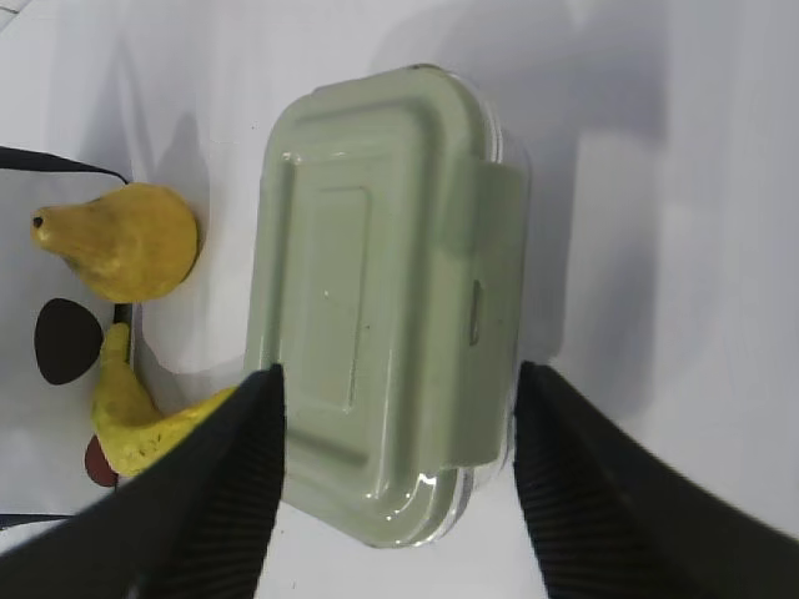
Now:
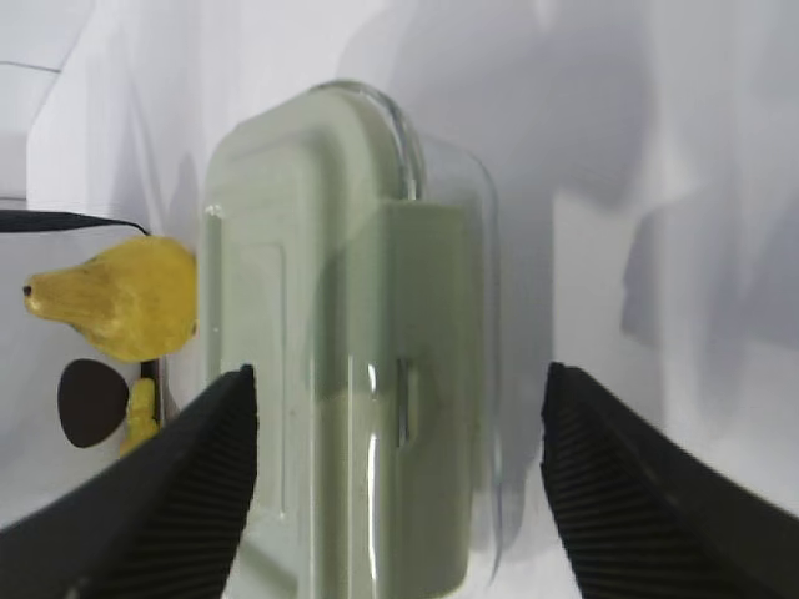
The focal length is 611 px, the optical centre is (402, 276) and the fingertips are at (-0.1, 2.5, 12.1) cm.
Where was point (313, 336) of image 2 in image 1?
[401, 264]
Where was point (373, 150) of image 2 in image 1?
[470, 120]
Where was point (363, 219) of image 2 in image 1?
[459, 173]
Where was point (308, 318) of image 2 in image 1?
[399, 249]
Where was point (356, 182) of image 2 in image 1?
[453, 144]
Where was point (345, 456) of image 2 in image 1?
[423, 355]
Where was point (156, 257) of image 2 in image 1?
[161, 204]
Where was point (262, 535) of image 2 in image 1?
[324, 426]
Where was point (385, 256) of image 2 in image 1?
[473, 203]
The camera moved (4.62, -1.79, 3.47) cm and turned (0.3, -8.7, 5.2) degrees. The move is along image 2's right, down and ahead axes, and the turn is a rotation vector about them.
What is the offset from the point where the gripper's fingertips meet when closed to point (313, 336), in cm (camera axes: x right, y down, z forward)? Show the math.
Match in image 1: (401, 264)
Lens distortion: small
Corrected for the turn = (401, 264) rotated by (-0.3, 8.7, -5.2) degrees = (493, 263)
Shift in x = 493 - 313 = 180 px
Pixels from centre = 493 - 402 = 91 px
Depth = (focal length × move right - pixels from centre × move ahead) / shift = (611 × 4.62 - 91 × 3.47) / 180 = (2822.82 - 315.77) / 180 = 2507.05 / 180 = 13.9 cm
Right of the camera = (x - centre x) × depth / focal length = (313 - 402) × 13.9 / 611 = -2.0 cm
Down from the camera = (y - centre y) × depth / focal length = (336 - 276) × 13.9 / 611 = 1.4 cm
From the fingertips = (right, down, depth) - fingertips = (-2.0, 1.4, 13.9) - (-0.1, 2.5, 12.1) = (-1.9, -1.1, 1.8) cm
Is that point where the fingertips would close? no
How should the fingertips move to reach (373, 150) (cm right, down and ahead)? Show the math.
Match in image 1: (470, 120)
Lens distortion: small
Corrected for the turn = (470, 120) rotated by (-0.3, 8.7, -5.2) degrees = (551, 109)
Shift in x = 551 - 373 = 178 px
Pixels from centre = 551 - 402 = 149 px
Depth = (focal length × move right - pixels from centre × move ahead) / shift = (611 × 4.62 - 149 × 3.47) / 178 = (2822.82 - 517.03) / 178 = 2305.79 / 178 = 13.0 cm
Right of the camera = (x - centre x) × depth / focal length = (373 - 402) × 13.0 / 611 = -0.6 cm
Down from the camera = (y - centre y) × depth / focal length = (150 - 276) × 13.0 / 611 = -2.7 cm
From the fingertips = (right, down, depth) - fingertips = (-0.6, -2.7, 13.0) - (-0.1, 2.5, 12.1) = (-0.5, -5.2, 0.9) cm
Is that point where the fingertips would close? no
